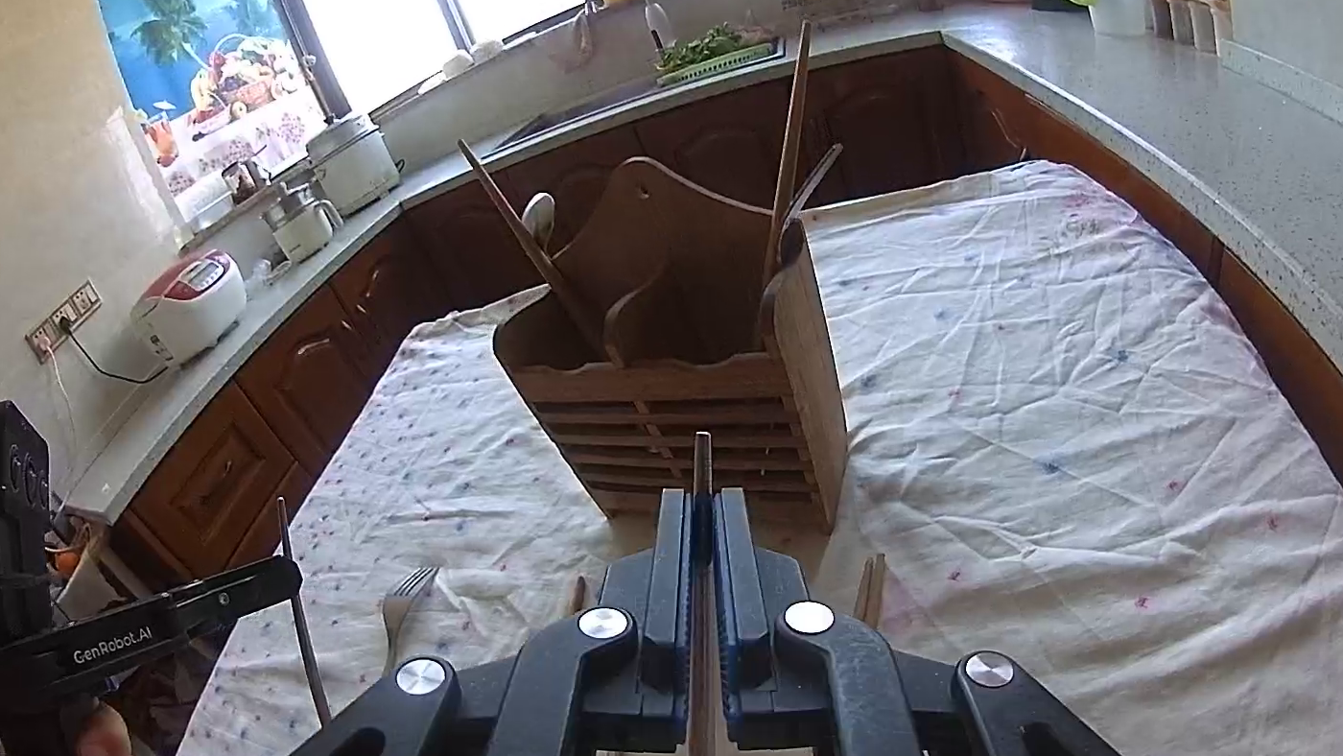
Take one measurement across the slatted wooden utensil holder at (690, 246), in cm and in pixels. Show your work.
Actual size: about 15.5 cm
Edges: (663, 487), (685, 180)
Size in pixels = sqrt((685 - 663)^2 + (487 - 180)^2) = 308 px
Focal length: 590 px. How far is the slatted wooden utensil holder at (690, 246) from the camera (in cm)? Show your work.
Distance from the camera = focal length * actual size / size in pixels = 590 * 15.5 / 308 = 29.7 cm
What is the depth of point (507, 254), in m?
1.52
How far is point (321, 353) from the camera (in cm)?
115.4
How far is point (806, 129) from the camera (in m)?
1.21
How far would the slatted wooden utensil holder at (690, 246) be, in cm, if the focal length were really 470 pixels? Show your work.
Distance from the camera = focal length * actual size / size in pixels = 470 * 15.5 / 308 = 23.7 cm
